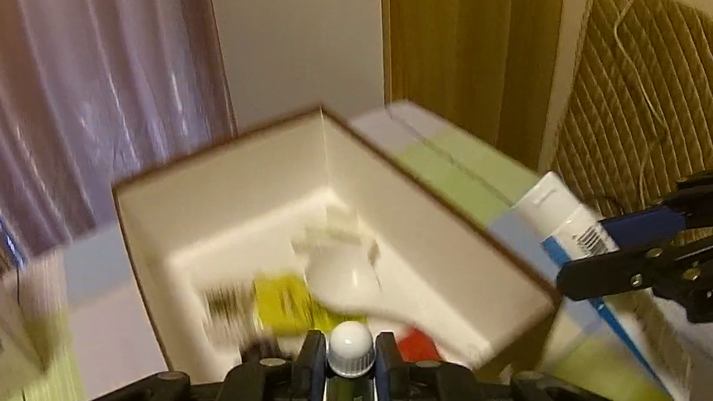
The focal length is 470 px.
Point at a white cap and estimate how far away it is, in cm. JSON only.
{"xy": [353, 351], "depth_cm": 12.6}
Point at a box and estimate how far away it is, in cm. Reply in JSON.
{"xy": [220, 215], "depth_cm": 50.0}
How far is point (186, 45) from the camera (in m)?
1.254
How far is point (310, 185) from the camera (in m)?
0.548
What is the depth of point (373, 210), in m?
0.490
